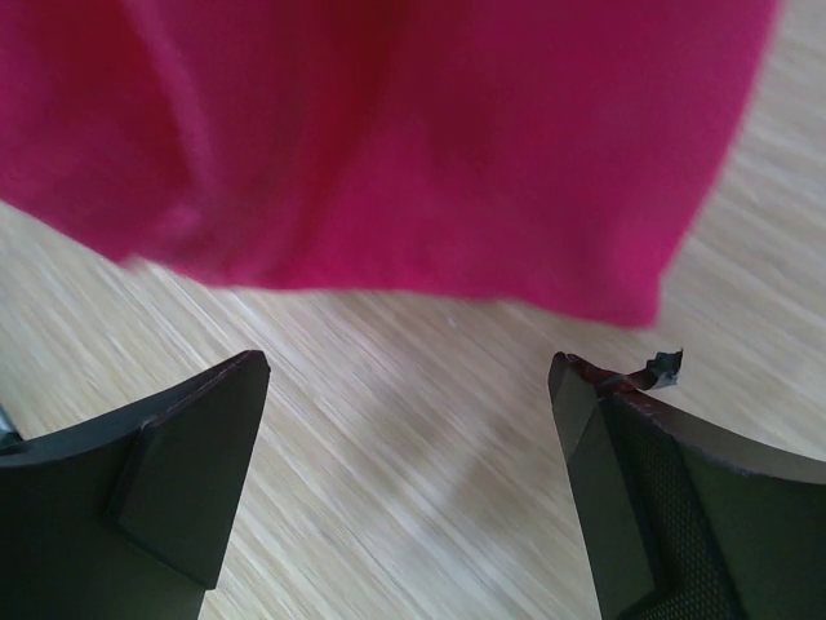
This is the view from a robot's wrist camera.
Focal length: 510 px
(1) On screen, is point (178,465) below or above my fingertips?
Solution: below
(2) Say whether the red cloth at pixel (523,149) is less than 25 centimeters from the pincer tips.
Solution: yes
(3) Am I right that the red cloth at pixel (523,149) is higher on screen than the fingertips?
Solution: yes
